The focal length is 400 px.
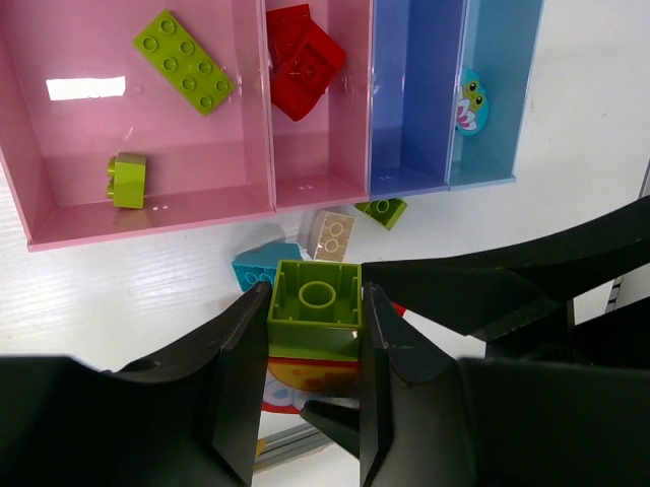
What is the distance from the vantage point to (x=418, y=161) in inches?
14.07

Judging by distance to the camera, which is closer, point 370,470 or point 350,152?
point 370,470

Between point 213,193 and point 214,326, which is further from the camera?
point 213,193

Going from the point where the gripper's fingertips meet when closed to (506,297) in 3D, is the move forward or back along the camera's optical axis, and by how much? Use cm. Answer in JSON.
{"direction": "forward", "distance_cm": 2.0}

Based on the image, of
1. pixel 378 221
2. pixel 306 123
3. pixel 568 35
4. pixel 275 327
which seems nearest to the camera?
pixel 275 327

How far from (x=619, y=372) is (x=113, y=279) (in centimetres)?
35.4

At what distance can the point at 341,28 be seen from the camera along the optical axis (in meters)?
0.29

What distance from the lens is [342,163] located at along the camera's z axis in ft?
1.09

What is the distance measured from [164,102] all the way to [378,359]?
0.913 feet

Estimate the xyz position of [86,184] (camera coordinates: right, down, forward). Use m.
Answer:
(-0.175, -0.046, 0.291)

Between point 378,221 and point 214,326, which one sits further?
point 378,221

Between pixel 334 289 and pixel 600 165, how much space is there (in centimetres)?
50.7

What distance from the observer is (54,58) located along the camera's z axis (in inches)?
10.10

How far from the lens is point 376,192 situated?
0.31 meters

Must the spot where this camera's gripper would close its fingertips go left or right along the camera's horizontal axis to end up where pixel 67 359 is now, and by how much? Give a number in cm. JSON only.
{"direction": "left", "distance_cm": 2.0}

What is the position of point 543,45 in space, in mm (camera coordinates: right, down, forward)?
(223, -207, 403)

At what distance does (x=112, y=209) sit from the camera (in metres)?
0.28

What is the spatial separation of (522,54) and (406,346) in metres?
0.33

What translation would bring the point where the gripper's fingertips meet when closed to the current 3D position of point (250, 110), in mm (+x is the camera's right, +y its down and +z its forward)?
(-47, -115, 136)

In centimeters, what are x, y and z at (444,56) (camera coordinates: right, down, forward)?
(9.2, -14.7, 30.5)

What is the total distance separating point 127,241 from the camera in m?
0.32

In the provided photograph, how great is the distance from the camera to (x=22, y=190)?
229 mm

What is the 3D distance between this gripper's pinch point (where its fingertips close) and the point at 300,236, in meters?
0.23

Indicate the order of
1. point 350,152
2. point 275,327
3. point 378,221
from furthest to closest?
point 378,221
point 350,152
point 275,327

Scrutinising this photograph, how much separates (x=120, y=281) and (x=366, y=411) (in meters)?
0.29

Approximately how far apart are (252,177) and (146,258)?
0.11m

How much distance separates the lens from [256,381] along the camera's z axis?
0.389ft
